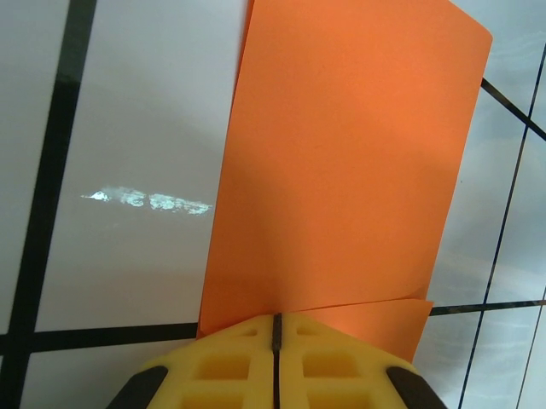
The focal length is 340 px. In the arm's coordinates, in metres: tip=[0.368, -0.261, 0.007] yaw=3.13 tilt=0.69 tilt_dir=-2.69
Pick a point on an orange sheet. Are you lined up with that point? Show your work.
Orange sheet: pixel (357, 91)
Going straight down, the gripper lands at: (273, 326)
Gap right in the image: about 0.029 m
Gap up in the image: about 0.065 m
Image right, in the arm's axes = (cos(yaw), sin(yaw)) = (cos(3.13), sin(3.13)) = (-1.000, 0.012)
Image up, in the arm's axes = (-sin(yaw), cos(yaw)) = (-0.012, -1.000)
Move = gap right * image right + gap up * image up = 0.029 * (-1.000, 0.012) + 0.065 * (-0.012, -1.000) = (-0.030, -0.065) m
New position = tip + move = (0.368, -0.261) + (-0.030, -0.065) = (0.338, -0.326) m
Distance to move = sqrt((-0.030)^2 + (-0.065)^2) = 0.072 m
Lined up (within 0.02 m)? 0.072 >= 0.02, so no
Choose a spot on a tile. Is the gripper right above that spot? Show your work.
Tile: pixel (131, 236)
Going straight down, the gripper lands at: (273, 326)
Gap right in the image: about -0.035 m
Gap up in the image: about 0.032 m
Image right, in the arm's axes = (cos(yaw), sin(yaw)) = (cos(3.13), sin(3.13)) = (-1.000, 0.012)
Image up, in the arm's axes = (-sin(yaw), cos(yaw)) = (-0.012, -1.000)
Move = gap right * image right + gap up * image up = -0.035 * (-1.000, 0.012) + 0.032 * (-0.012, -1.000) = (0.035, -0.032) m
New position = tip + move = (0.368, -0.261) + (0.035, -0.032) = (0.403, -0.293) m
Distance to move = sqrt(0.035^2 + (-0.032)^2) = 0.047 m
Lined up (within 0.02 m)? 0.047 >= 0.02, so no
